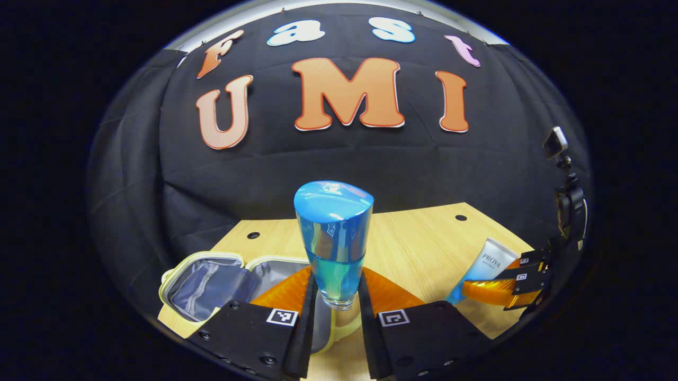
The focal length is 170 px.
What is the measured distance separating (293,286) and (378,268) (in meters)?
0.388

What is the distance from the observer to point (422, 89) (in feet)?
1.481

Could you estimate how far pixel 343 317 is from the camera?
0.894ft

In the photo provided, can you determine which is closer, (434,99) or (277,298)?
(277,298)

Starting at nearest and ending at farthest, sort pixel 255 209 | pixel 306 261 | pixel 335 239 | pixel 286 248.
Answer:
pixel 335 239 < pixel 306 261 < pixel 286 248 < pixel 255 209

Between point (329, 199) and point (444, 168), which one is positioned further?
point (444, 168)

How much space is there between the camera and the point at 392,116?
51.4 cm

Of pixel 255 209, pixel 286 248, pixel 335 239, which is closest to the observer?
pixel 335 239

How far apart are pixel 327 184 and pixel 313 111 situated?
0.522m

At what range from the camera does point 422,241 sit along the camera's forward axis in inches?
19.70

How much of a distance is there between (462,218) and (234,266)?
0.862m

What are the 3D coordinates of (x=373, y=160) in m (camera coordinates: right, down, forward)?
(0.128, -0.141, 0.606)

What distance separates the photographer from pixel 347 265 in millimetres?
90

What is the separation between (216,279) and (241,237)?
31.7 cm

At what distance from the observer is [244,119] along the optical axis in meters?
0.504

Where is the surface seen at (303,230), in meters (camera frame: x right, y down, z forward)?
(-0.018, 0.021, 0.083)

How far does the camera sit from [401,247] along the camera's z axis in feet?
1.625

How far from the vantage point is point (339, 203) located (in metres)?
0.078

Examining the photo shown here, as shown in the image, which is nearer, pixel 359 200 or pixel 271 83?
pixel 359 200

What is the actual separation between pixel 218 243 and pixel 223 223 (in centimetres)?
23.0

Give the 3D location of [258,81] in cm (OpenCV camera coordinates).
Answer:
(-29.1, -46.5, 43.1)

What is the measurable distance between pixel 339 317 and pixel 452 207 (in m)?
0.716

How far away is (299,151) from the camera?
0.583m
